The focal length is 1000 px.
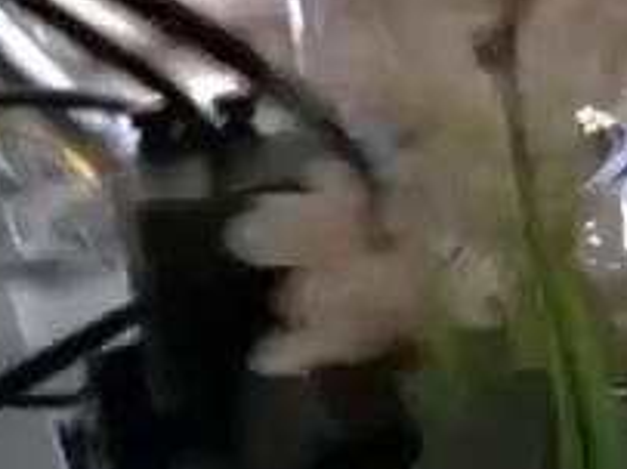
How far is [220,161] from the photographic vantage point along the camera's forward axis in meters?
0.270

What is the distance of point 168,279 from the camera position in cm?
25.7

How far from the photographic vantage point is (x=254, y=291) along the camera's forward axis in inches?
9.94

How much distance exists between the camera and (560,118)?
14.4 cm

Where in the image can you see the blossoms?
(483, 81)

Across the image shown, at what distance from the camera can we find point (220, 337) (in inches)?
10.14

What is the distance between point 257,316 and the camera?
0.254 metres
